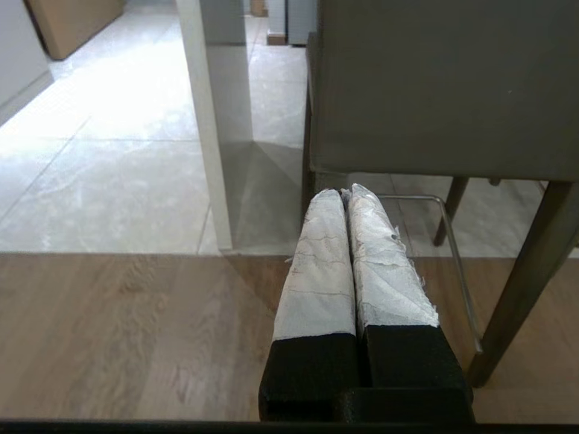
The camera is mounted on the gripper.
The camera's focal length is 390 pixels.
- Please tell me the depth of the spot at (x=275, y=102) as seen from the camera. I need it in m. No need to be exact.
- 1.77 m.
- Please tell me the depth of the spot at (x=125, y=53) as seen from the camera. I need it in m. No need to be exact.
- 2.21 m.
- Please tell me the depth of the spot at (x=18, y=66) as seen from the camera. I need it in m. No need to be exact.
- 1.71 m.
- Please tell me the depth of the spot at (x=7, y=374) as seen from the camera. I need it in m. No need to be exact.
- 0.84 m.
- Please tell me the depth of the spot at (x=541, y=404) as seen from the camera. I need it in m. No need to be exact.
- 0.77 m.
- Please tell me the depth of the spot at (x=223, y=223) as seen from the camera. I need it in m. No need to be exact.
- 1.03 m.
